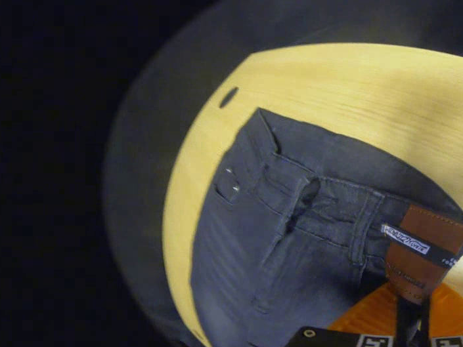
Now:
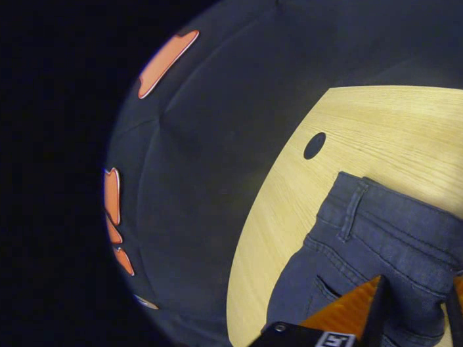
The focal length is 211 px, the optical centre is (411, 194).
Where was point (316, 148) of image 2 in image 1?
[229, 98]
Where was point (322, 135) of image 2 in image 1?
[236, 88]
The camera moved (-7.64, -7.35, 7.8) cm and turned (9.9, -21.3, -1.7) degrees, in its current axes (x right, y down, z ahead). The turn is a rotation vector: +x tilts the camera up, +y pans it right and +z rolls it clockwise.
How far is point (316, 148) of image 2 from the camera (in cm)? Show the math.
Same point in image 1: (229, 98)
Lens distortion: too large to triangulate
Estimated depth ≈ 31.8 cm
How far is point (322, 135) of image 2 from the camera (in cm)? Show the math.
Same point in image 1: (236, 88)
Lens distortion: too large to triangulate
Estimated depth ≈ 32.6 cm
